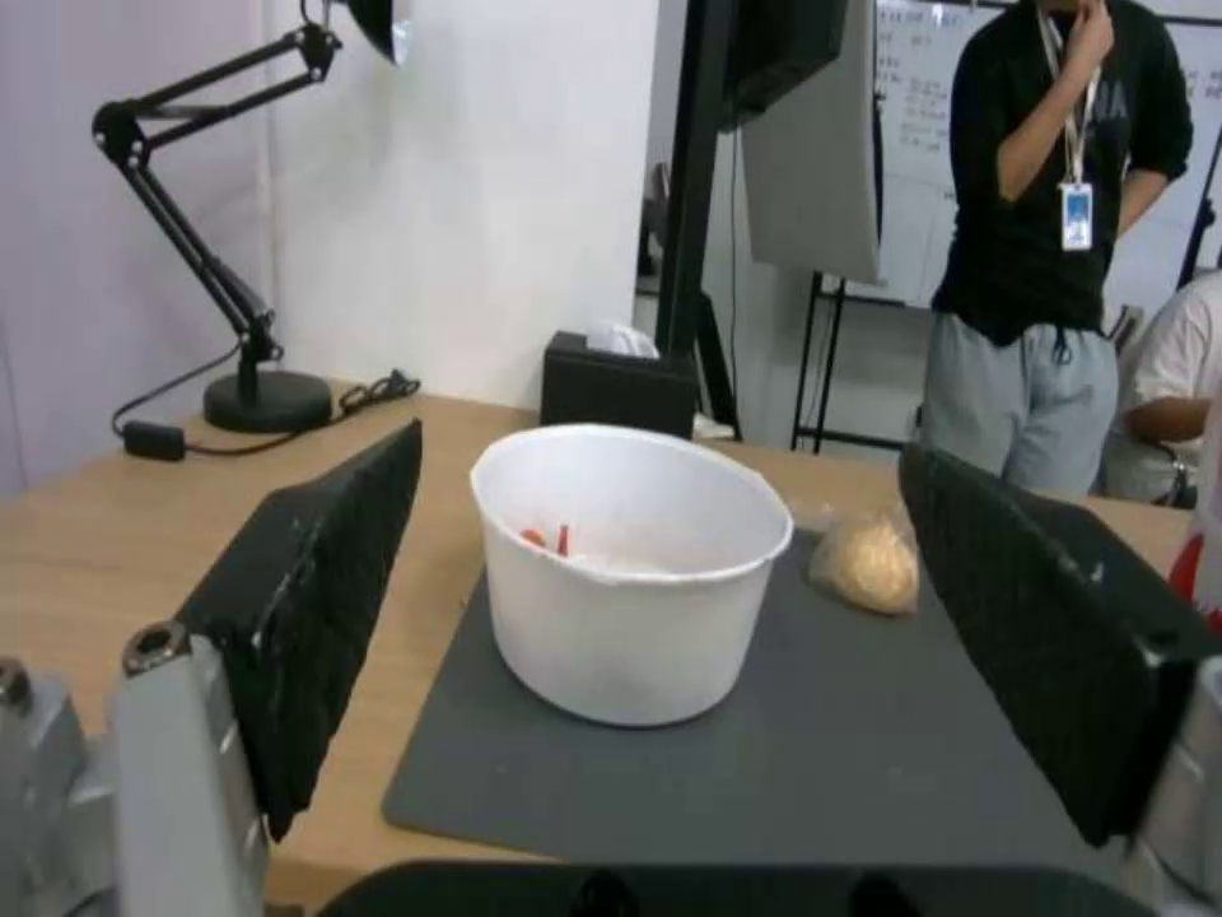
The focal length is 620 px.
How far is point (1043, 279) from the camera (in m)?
1.470
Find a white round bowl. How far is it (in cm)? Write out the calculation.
Pixel: (630, 632)
Opposite edges: (483, 520), (754, 625)
Size in the image = √((754 - 483)² + (625 - 520)²) = 291 px
True size ≈ 18.3 cm
Distance = focal length · true size / size in the image = 620 · 18.3 / 291 = 39.0 cm
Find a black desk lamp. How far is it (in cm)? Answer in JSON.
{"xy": [248, 403], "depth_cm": 74.2}
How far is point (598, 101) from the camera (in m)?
0.844
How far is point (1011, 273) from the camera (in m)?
1.488
